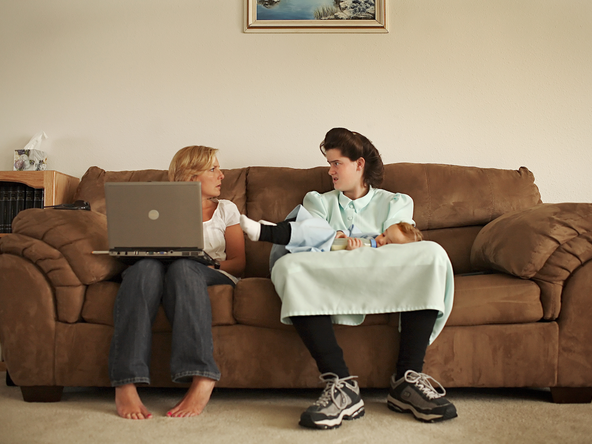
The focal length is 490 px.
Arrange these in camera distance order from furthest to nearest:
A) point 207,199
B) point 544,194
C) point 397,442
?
point 544,194
point 207,199
point 397,442

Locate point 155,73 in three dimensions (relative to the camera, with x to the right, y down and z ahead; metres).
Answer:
(-0.75, -0.79, 2.60)

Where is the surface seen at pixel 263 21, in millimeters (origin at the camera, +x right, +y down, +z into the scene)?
(-170, -1061, 2584)

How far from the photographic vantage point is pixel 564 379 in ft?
5.03

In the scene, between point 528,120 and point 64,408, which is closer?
point 64,408

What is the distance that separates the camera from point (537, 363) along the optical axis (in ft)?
5.04

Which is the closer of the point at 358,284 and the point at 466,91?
the point at 358,284

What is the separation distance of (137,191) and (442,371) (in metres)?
1.11

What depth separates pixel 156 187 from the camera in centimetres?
148

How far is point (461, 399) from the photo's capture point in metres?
1.60

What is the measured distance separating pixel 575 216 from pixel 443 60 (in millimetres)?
1295

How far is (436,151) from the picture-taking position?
2536 millimetres

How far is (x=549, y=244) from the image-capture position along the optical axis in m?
1.54

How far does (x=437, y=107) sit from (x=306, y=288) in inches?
60.0

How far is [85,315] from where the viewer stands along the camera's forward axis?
161cm

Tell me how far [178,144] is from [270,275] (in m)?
1.25

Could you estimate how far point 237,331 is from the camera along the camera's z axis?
1593 millimetres

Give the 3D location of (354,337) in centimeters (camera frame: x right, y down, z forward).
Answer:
(19, 37, 157)

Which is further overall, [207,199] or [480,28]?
[480,28]

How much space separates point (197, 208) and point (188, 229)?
75mm

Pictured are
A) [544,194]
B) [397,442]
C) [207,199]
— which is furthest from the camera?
[544,194]

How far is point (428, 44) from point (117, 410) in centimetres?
223

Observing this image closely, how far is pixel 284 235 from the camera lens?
1554mm
